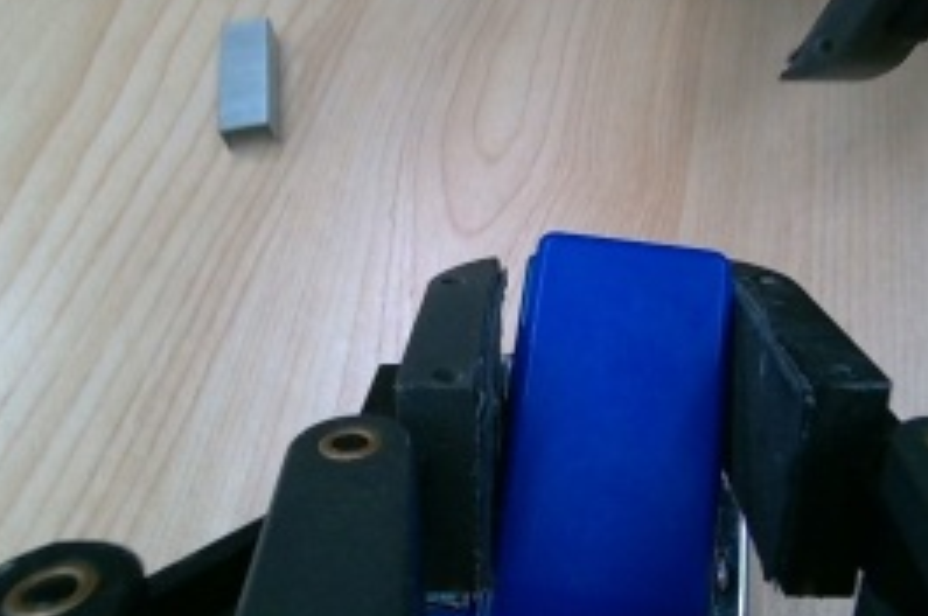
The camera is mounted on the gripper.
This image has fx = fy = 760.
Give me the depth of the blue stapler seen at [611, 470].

Maybe 8.5 cm.

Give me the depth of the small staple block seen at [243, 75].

Maybe 18.8 cm.

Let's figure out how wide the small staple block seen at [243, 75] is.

Approximately 1.4 cm.

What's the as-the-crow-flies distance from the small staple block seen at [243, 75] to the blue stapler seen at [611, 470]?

Best guess: 15.1 cm.

